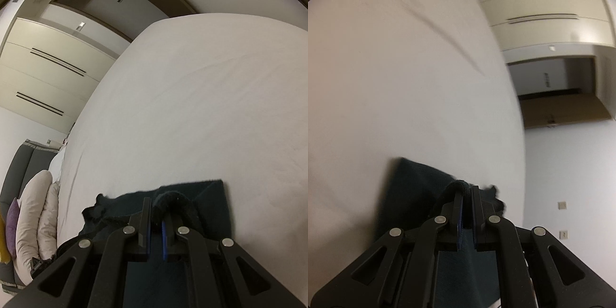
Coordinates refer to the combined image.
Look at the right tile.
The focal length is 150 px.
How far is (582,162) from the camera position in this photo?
151.7 centimetres

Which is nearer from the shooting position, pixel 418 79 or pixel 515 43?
pixel 418 79

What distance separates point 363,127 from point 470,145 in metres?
0.186

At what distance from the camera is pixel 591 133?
1.674 meters

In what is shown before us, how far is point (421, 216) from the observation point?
0.131 meters

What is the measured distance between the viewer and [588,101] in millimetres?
1913

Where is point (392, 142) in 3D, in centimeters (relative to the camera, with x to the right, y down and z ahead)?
(-6.0, -1.0, 11.7)

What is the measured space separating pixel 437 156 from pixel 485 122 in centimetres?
20.4

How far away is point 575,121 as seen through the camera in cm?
184.1

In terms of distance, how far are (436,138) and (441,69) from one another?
0.352 ft

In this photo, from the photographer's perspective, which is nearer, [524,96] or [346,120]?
[346,120]

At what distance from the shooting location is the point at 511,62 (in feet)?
6.597

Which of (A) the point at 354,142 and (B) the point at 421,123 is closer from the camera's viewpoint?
(A) the point at 354,142

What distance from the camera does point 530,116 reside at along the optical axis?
232.1 centimetres

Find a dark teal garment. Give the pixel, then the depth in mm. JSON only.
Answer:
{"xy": [414, 189], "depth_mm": 129}

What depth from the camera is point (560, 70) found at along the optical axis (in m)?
2.197

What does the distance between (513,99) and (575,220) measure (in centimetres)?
148.4

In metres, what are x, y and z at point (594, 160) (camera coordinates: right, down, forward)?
(1.857, 0.089, 1.435)
